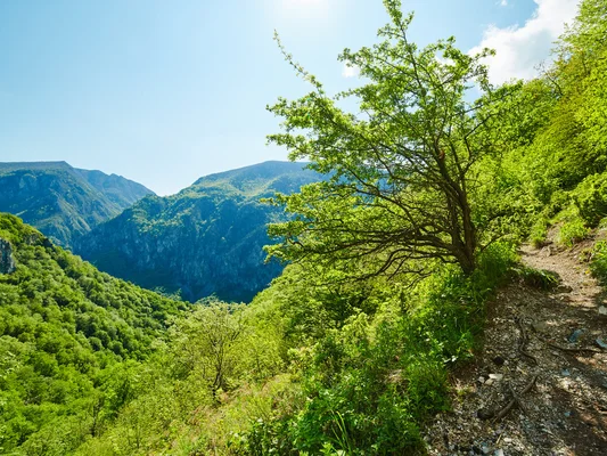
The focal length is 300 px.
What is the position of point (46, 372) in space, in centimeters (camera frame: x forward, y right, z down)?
(8045, -6648, 3730)

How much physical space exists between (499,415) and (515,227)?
10375mm

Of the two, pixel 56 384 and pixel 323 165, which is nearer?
pixel 323 165

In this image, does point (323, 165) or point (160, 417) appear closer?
point (323, 165)

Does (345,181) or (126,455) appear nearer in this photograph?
(345,181)

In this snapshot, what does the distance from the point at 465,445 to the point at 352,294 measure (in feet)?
33.7

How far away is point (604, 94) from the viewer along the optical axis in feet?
34.8

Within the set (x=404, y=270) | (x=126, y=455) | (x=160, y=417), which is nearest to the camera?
(x=404, y=270)

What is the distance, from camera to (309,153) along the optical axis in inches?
272

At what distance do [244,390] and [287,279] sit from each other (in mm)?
5332

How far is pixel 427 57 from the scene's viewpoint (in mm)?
6572

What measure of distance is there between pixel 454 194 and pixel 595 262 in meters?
3.87

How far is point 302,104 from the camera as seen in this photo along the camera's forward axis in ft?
22.3

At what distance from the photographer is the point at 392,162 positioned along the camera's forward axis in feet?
23.5

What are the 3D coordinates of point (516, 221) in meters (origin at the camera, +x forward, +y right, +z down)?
(13.59, 9.93, -0.30)

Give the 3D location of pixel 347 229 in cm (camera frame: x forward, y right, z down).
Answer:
(742, 112, 4)

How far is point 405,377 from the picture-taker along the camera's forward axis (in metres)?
5.08

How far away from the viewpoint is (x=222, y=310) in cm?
2874

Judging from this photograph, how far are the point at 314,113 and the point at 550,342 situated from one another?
648cm

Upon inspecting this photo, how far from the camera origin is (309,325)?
52.5 feet

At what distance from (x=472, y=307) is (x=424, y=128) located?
4.17m

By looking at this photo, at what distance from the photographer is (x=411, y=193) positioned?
27.8 ft

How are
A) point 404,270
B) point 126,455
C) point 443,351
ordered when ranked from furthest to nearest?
point 126,455 > point 404,270 > point 443,351
